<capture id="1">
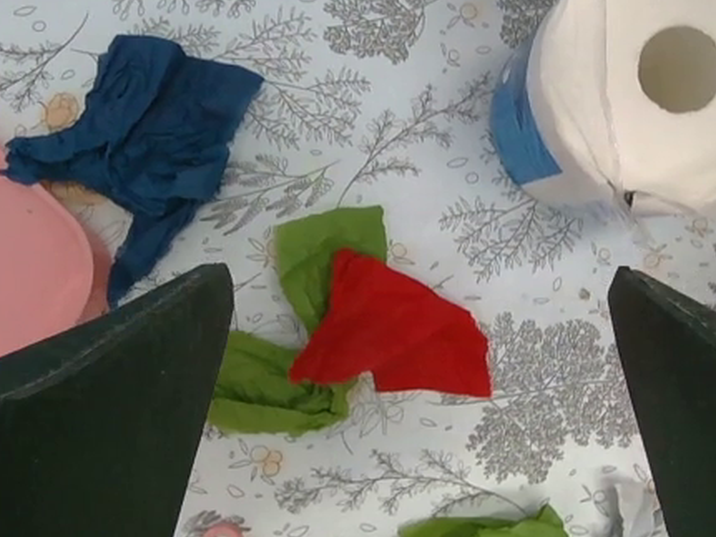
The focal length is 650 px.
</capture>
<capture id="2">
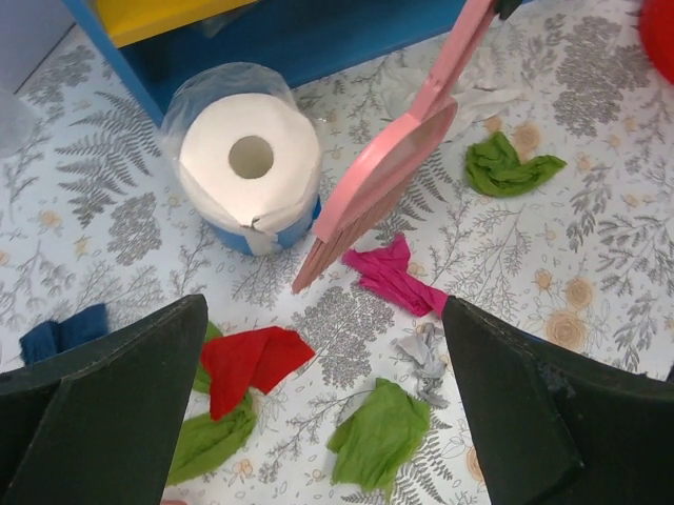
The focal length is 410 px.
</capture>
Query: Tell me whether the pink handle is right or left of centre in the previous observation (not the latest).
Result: left
